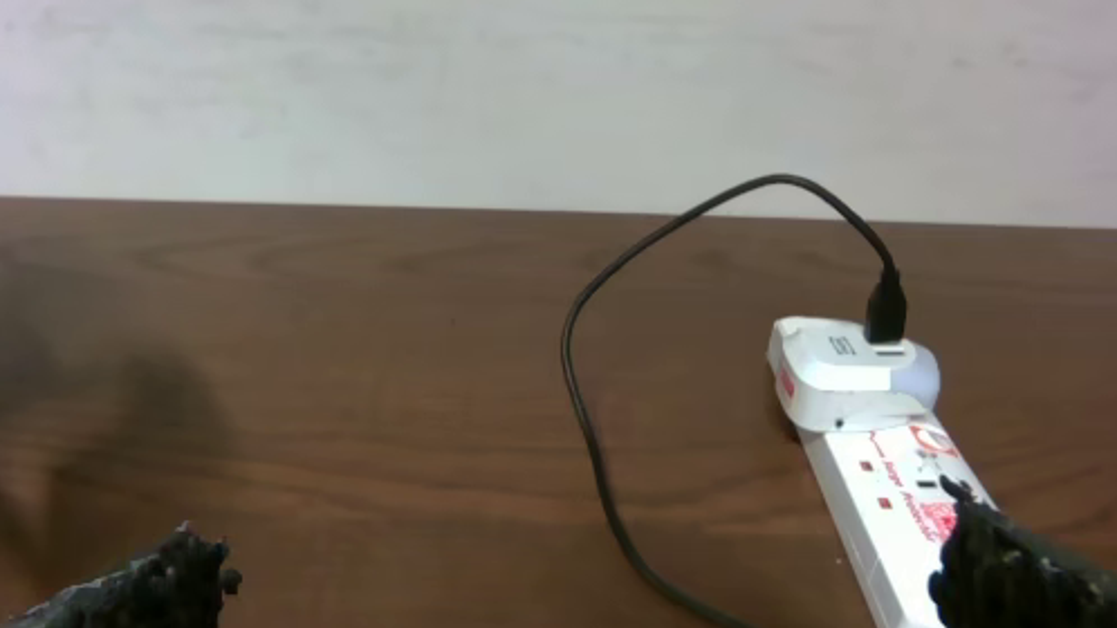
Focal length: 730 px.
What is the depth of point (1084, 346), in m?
0.441
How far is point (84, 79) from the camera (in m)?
0.557
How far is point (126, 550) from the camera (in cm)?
30.3
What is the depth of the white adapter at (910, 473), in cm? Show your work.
True size ≈ 6.1 cm
Opposite edges: (828, 508), (958, 453)
Size in the image = √((958 − 828)² + (508 − 453)²) = 141 px
Distance = focal length × true size ÷ size in the image = 730 × 6.1 ÷ 141 = 31.6 cm
